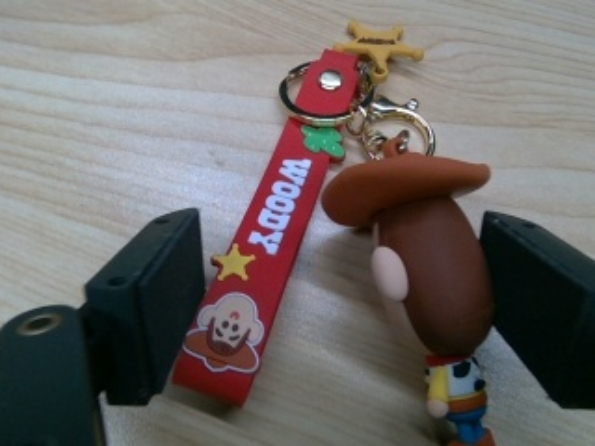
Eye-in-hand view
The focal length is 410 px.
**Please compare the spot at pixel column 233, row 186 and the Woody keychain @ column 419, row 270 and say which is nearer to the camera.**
The Woody keychain @ column 419, row 270 is closer to the camera.

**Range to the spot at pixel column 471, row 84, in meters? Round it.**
It's about 0.14 m away.

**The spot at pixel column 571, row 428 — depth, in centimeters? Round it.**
Looks like 10 cm.

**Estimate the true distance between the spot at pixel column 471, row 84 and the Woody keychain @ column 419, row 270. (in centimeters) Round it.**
About 9 cm apart.

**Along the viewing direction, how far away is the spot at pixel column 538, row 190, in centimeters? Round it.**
The spot at pixel column 538, row 190 sits about 12 cm away.

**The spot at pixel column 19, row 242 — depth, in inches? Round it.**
I'd say 4 in.

